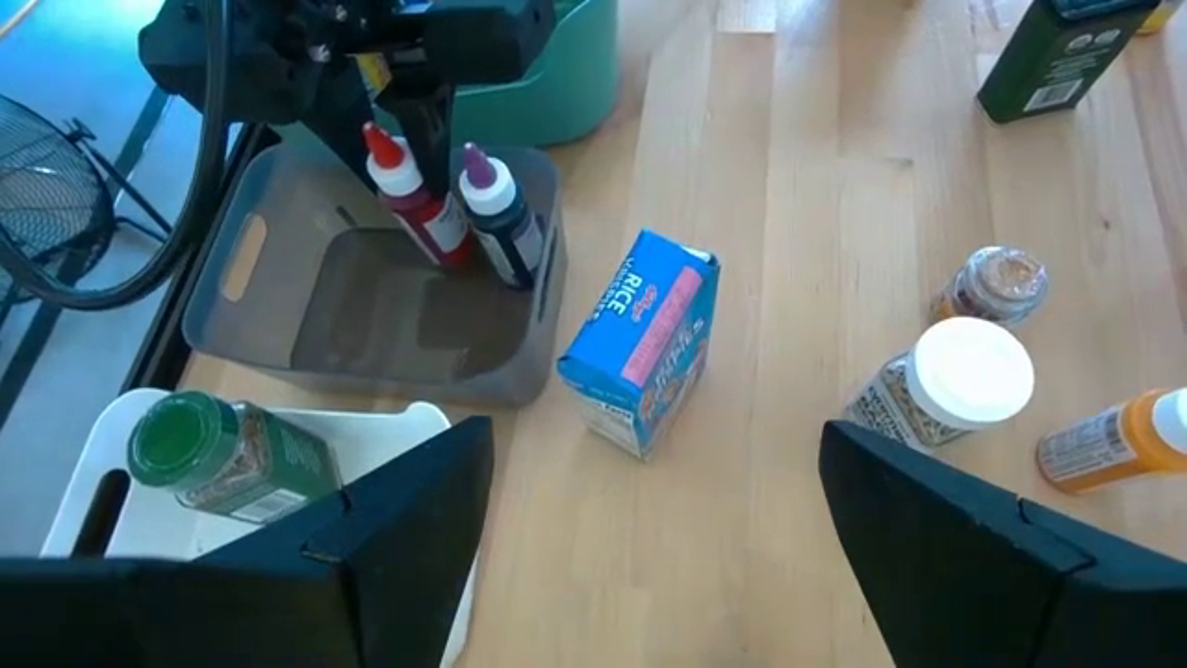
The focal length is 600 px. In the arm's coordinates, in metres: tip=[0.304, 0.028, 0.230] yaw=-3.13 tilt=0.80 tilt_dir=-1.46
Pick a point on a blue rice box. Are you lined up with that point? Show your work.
Blue rice box: pixel (638, 338)
Going straight down, the gripper lands at: (666, 566)
Gap right in the picture ≈ -0.007 m
Gap up in the picture ≈ 0.075 m
Picture right, in the arm's axes = (cos(yaw), sin(yaw)) = (cos(-3.13), sin(-3.13)) = (-1.000, -0.012)
Picture up, in the arm's axes = (-sin(yaw), cos(yaw)) = (0.012, -1.000)
Move = gap right × picture right + gap up × picture up = -0.007 × (-1.000, -0.012) + 0.075 × (0.012, -1.000) = (0.008, -0.075) m
New position = tip + move = (0.304, 0.028) + (0.008, -0.075) = (0.312, -0.047) m
Distance to move = √(0.008² + (-0.075)²) = 0.075 m
Lined up (within 0.02 m)? 0.075 ≥ 0.02, so no
